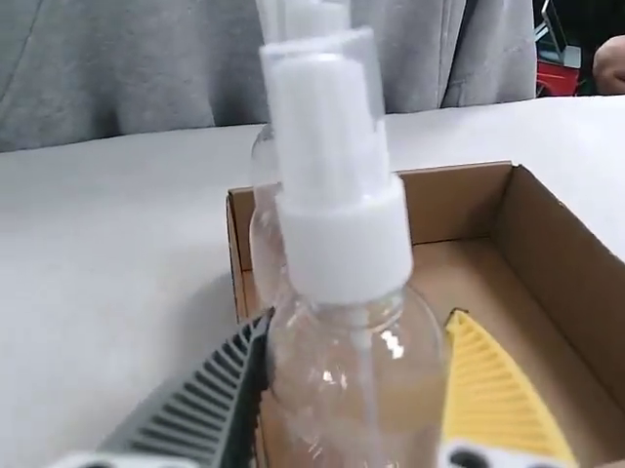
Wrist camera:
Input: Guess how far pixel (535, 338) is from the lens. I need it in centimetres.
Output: 23.4 centimetres.
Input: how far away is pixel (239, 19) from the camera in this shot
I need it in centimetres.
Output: It's 33.5 centimetres away.
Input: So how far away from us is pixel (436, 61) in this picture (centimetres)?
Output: Approximately 41.5 centimetres.
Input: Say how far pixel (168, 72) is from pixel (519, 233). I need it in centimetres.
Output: Around 28.4 centimetres, point to point.
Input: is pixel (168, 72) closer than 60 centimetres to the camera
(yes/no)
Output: yes
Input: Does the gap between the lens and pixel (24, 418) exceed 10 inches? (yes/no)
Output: no
